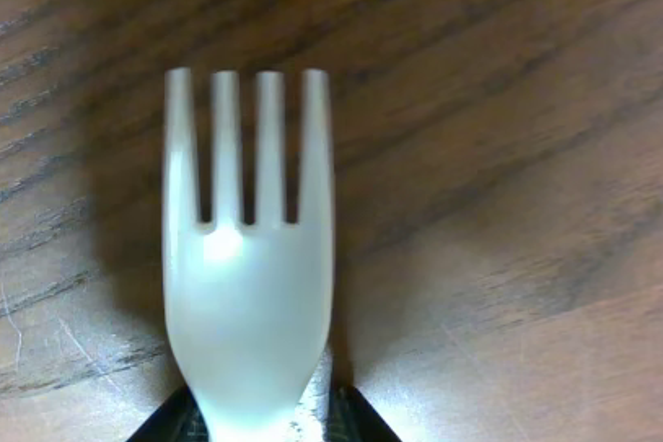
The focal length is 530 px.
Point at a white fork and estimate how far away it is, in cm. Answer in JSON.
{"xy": [248, 274], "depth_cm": 8.1}
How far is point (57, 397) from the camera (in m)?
0.10
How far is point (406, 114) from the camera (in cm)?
7.5
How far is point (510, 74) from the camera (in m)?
0.07
